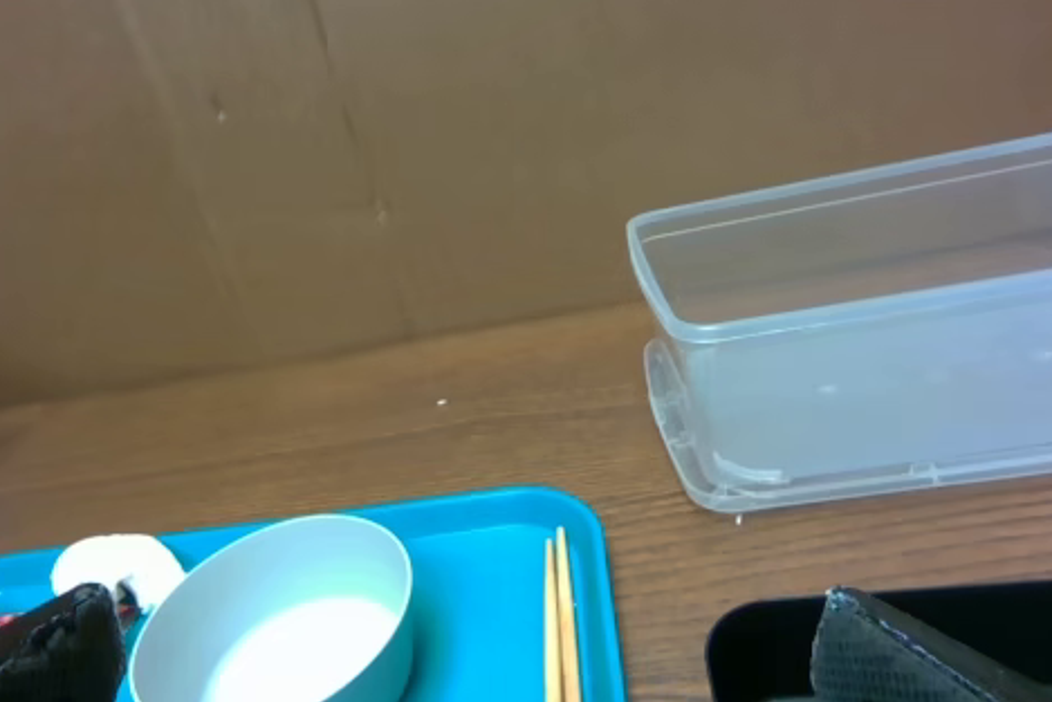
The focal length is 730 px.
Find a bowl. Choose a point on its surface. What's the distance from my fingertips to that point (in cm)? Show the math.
Where the fingertips would meet: pixel (463, 625), depth ≈ 9.5 cm
Bowl: pixel (270, 667), depth ≈ 33.7 cm
Forward = object depth − fingertip depth = 33.7 − 9.5 = 24.2 cm
Right of the fingertips ≈ -9.0 cm
Down from the fingertips ≈ 10.9 cm
Total distance = √(forward² + right² + down²) = √(24.2² + (-9.0)² + 10.9²) = 28.0 cm
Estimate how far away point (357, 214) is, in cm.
60.8
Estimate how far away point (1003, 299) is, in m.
0.297
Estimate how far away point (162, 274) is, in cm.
65.3
